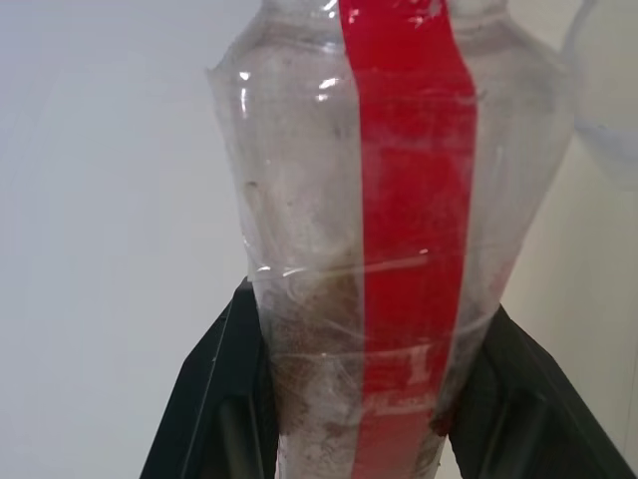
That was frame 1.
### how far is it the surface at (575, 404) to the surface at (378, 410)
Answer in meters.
0.031 meters

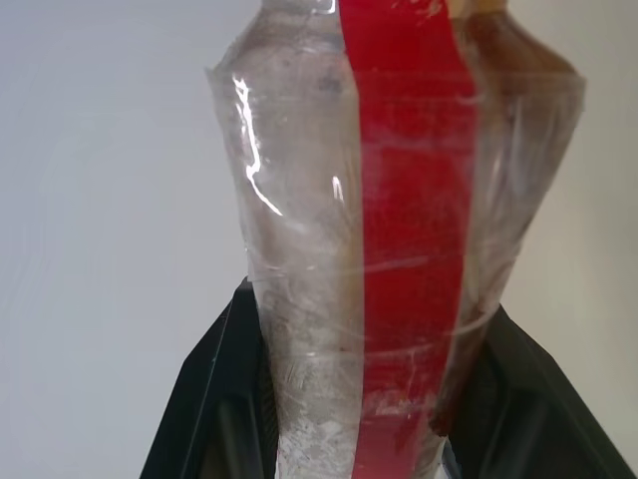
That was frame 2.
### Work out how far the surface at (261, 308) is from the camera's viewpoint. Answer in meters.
0.067 meters

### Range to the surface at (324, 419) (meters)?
0.068 meters

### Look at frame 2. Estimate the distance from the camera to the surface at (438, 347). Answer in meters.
0.062 meters

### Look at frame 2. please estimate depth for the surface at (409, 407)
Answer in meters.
0.066 meters

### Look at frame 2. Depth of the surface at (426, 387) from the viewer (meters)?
0.065 meters

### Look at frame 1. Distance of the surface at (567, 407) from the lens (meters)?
0.061 meters

